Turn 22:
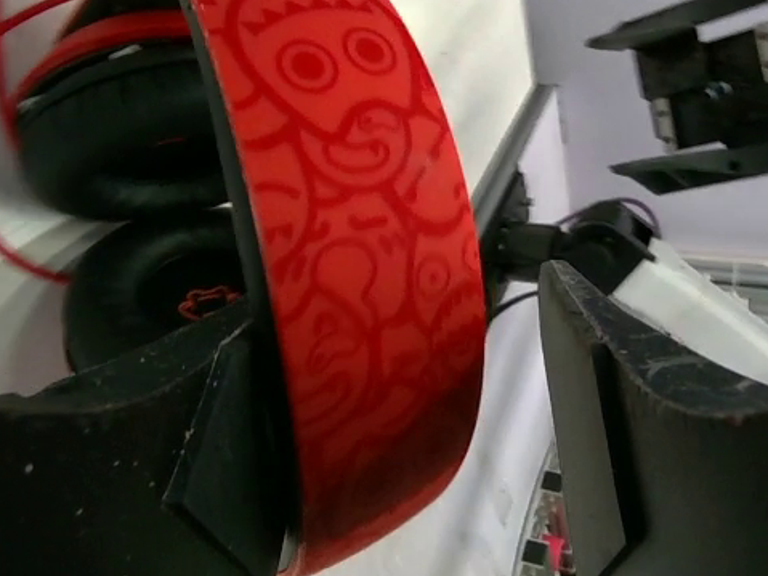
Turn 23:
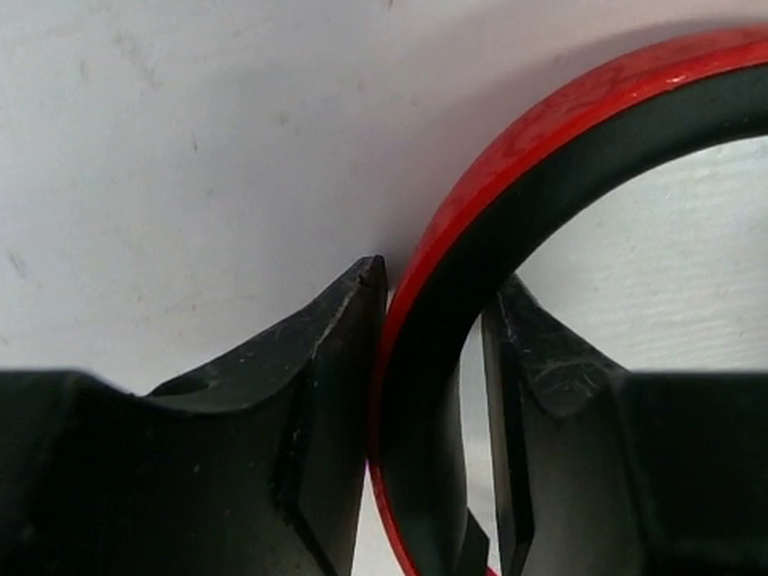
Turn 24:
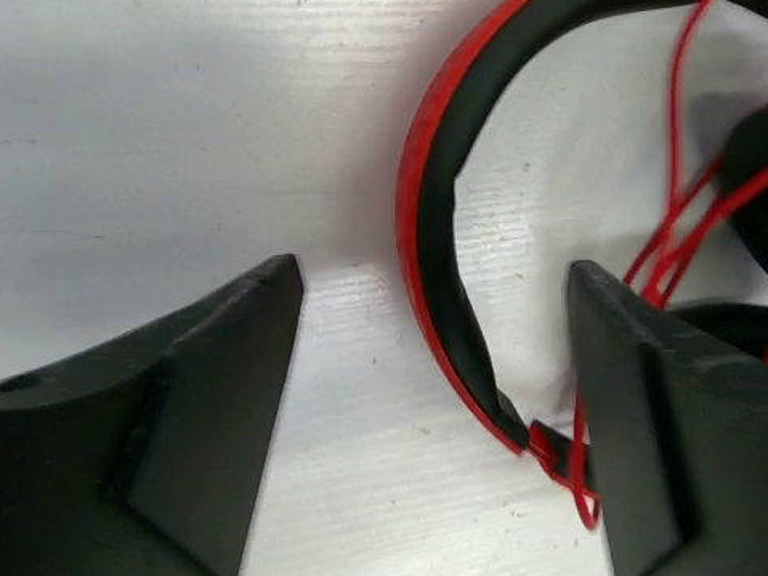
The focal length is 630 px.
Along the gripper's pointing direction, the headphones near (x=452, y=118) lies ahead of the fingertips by 47 millimetres.
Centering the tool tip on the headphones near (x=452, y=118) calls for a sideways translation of 5 millimetres right.
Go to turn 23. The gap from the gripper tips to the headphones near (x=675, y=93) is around 73 millimetres.
